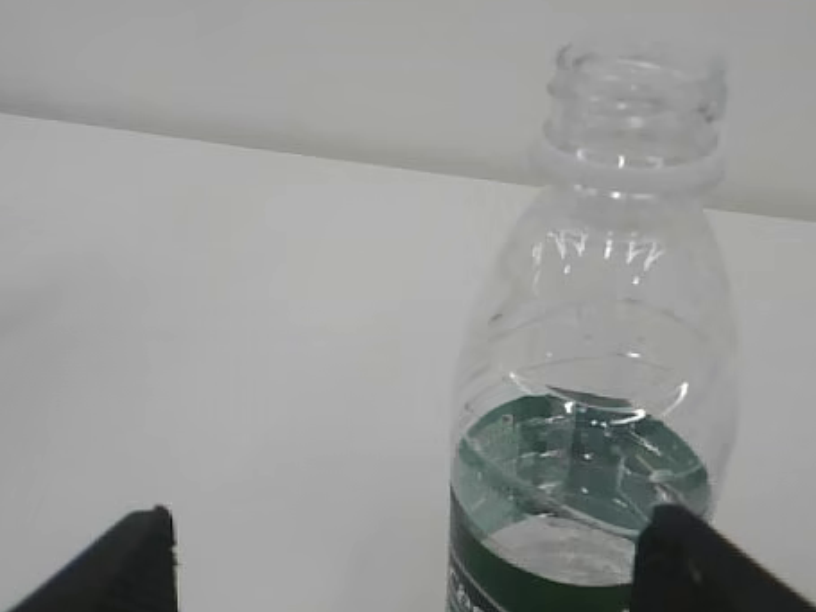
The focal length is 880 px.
teleop check: sideways distance from claw to the bottle at (590, 406)? (in cm) No need to be exact. Count right as positive.
Answer: 4
Give the depth of the bottle at (590, 406) relative to the camera. (in cm) No need to be exact.
Answer: 17
